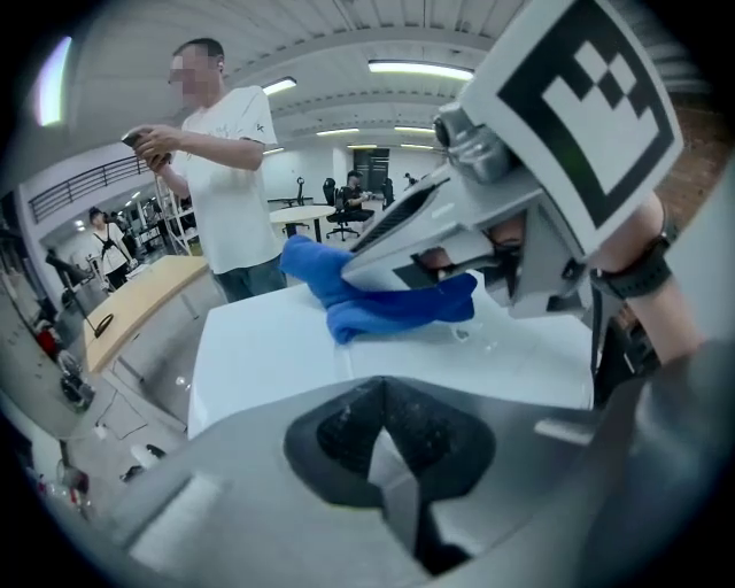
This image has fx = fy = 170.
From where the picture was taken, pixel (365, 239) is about 14 cm away.
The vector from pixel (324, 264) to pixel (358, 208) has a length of 301 cm.
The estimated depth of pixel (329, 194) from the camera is 264 cm.
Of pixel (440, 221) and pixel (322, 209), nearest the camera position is pixel (440, 221).
